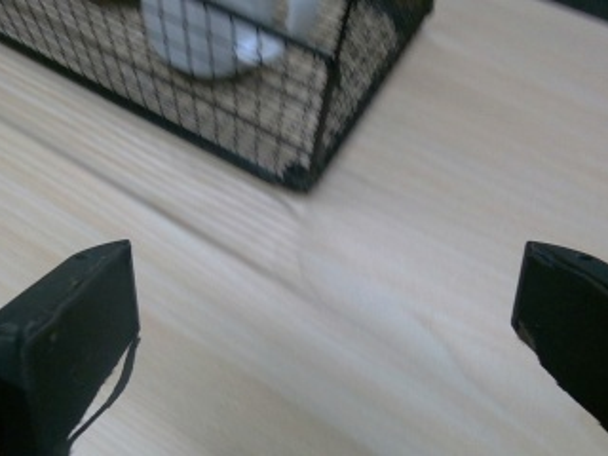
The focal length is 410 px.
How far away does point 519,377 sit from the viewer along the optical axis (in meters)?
0.209

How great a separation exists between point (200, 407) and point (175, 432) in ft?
0.046

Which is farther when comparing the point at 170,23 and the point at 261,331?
the point at 170,23

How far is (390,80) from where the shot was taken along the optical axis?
0.306 m

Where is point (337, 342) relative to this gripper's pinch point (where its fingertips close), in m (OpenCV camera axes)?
(0.012, 0.051, 0.094)

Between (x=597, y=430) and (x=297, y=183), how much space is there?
19.4 cm

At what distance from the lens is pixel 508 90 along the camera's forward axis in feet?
1.039

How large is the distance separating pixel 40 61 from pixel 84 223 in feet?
0.442

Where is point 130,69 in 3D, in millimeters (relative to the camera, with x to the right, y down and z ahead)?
(-120, -109, 279)

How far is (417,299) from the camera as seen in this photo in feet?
0.730

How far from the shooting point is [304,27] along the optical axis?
30.5 cm

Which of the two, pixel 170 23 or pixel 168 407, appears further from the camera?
pixel 170 23

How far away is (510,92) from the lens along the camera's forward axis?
31.6 centimetres

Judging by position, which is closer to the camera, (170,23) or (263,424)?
(263,424)

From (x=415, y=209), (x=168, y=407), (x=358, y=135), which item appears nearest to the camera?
(x=168, y=407)

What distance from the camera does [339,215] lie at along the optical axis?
24.3cm

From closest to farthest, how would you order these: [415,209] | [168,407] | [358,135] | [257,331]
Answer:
[168,407]
[257,331]
[415,209]
[358,135]

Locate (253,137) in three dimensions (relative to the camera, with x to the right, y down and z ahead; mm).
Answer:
(-32, -57, 262)

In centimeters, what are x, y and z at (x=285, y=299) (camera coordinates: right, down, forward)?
(-1.0, 3.7, 21.4)

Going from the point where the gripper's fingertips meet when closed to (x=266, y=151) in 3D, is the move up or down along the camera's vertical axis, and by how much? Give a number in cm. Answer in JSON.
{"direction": "up", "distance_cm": 5.5}

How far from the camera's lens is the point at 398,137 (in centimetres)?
27.9

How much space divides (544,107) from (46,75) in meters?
0.354

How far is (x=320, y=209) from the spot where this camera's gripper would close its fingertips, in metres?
0.132

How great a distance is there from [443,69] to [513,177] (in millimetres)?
105

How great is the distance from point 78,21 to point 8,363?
323mm

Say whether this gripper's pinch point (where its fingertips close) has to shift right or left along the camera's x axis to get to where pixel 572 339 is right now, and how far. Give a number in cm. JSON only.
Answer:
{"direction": "right", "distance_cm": 4.4}

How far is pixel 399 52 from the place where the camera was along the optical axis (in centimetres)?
31.3
